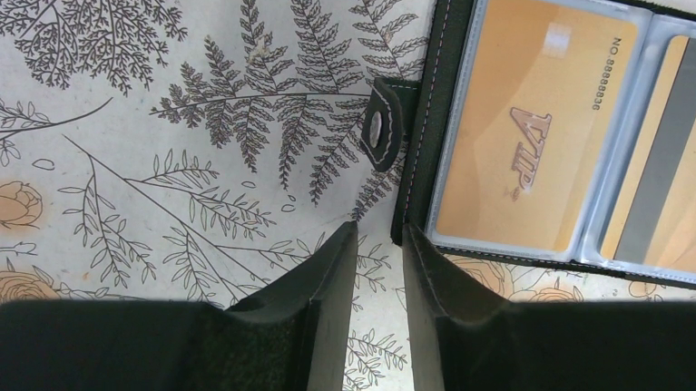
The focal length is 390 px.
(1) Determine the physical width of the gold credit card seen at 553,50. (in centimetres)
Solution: 5.3 centimeters
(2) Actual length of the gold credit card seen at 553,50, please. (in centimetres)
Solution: 8.5 centimeters
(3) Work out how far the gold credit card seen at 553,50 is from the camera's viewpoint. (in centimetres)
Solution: 13.1 centimeters
